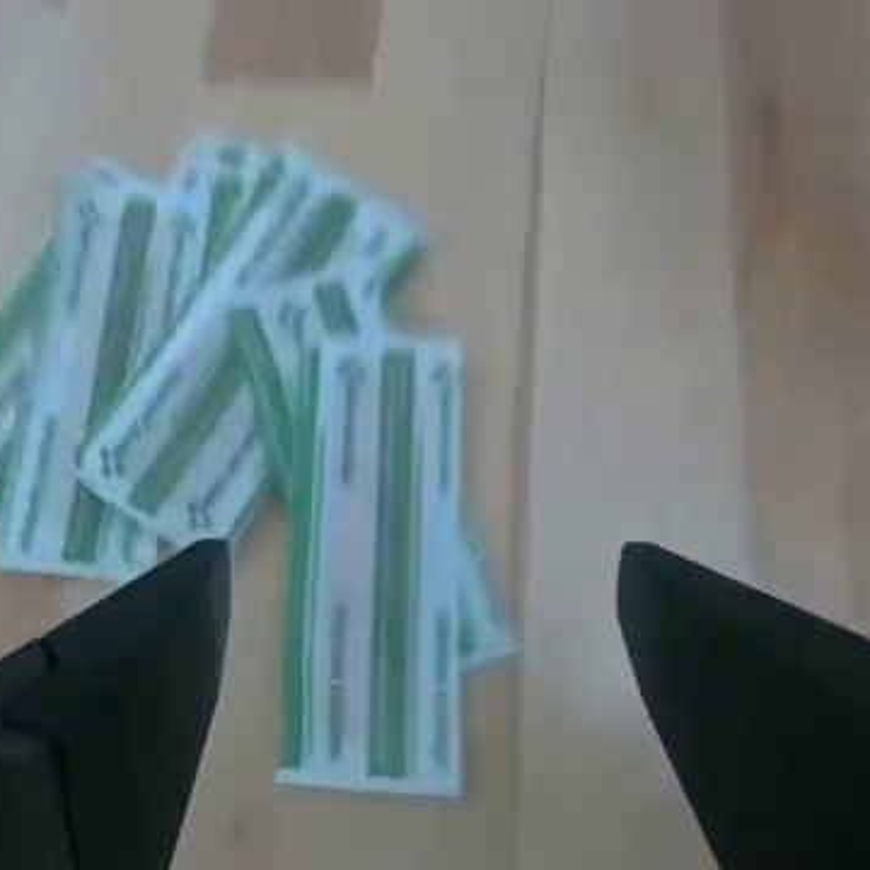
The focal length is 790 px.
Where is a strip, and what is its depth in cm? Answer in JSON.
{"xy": [368, 665], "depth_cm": 15.4}
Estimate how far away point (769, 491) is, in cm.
15.9
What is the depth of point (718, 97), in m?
0.19
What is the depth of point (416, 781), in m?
0.15
